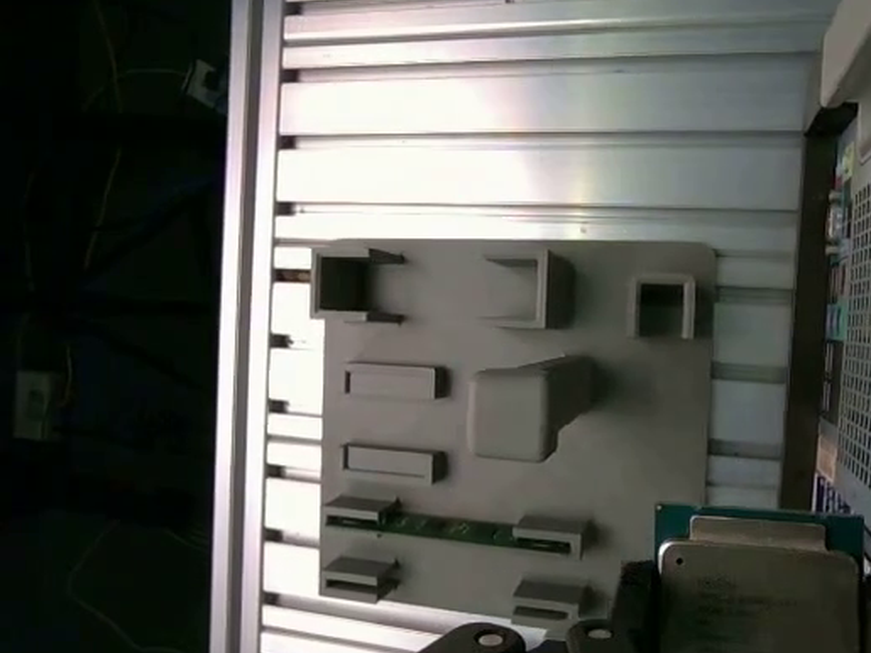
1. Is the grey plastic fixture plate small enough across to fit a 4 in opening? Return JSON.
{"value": false}
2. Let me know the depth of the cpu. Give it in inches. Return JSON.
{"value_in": 6.0}
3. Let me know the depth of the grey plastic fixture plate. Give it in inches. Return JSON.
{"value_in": 8.6}
